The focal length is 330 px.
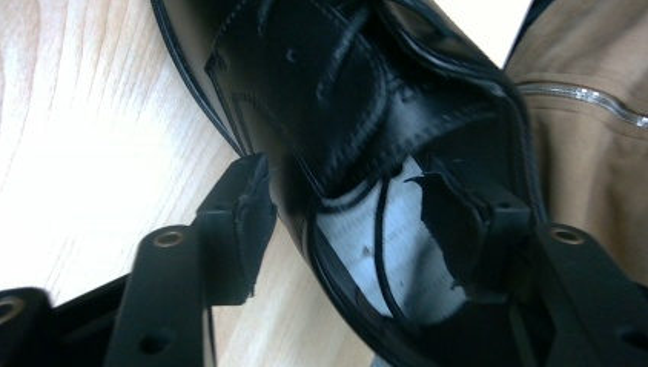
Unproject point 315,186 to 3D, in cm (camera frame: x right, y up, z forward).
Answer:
(-0.3, -0.1, 10.8)

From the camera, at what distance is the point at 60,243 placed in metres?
0.176

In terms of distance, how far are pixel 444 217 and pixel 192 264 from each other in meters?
0.065

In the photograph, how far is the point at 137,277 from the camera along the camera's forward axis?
6.1 cm

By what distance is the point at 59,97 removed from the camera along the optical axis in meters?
0.171

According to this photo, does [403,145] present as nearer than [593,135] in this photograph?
Yes

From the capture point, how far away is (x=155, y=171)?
17.8cm

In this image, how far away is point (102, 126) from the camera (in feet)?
0.571

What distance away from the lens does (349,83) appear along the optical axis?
0.313 ft

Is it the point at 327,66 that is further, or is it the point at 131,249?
the point at 131,249

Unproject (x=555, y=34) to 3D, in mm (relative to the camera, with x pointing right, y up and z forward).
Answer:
(164, 106, 234)

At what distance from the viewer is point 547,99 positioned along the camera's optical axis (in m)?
0.213

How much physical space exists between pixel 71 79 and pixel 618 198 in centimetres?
31.6

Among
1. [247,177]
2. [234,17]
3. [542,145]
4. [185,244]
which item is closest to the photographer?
[185,244]

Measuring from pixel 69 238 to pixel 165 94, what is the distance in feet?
0.302

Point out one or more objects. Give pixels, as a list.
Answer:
- loose lace (380, 246)

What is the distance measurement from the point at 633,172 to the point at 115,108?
0.297m

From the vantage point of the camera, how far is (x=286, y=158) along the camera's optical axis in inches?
4.00
